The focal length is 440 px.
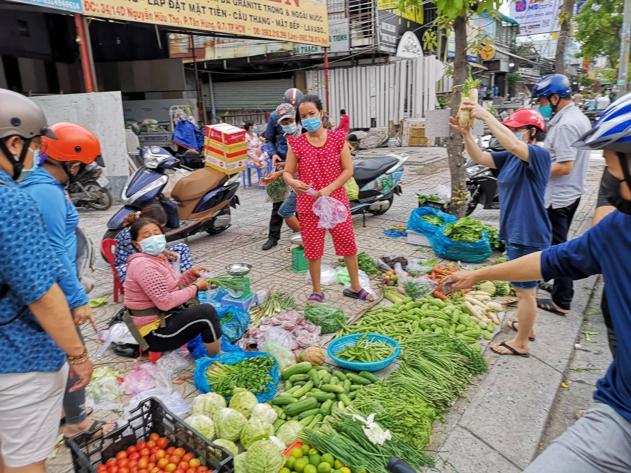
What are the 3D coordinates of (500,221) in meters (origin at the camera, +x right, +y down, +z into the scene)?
(1.59, -0.13, 3.77)

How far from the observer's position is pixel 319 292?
477cm

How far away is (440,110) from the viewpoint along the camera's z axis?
20.3 feet

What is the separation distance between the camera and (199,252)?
6535 mm

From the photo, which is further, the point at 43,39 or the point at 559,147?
the point at 43,39

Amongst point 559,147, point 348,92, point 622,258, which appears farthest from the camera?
point 348,92

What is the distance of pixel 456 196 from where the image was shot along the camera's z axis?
661cm

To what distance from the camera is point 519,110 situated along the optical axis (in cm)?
387

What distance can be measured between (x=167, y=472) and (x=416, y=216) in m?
4.94

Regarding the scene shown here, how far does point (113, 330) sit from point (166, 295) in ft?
3.35

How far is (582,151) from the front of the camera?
4.43m

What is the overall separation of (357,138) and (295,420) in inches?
461

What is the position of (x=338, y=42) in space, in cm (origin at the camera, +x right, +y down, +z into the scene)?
(92, -762, 1720)

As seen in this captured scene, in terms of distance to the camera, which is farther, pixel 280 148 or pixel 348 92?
pixel 348 92

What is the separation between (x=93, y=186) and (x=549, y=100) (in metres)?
8.48

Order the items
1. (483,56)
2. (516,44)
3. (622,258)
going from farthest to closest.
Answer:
(516,44)
(483,56)
(622,258)

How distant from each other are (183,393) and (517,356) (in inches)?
108

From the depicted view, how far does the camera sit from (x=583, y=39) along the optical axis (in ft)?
78.8

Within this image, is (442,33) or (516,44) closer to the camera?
(442,33)

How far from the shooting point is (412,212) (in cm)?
646

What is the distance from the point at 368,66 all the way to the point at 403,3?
40.8 ft

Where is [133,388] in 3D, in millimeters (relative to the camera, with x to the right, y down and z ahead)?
(-1390, 1158, 3342)

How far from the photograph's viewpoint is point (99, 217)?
881 centimetres
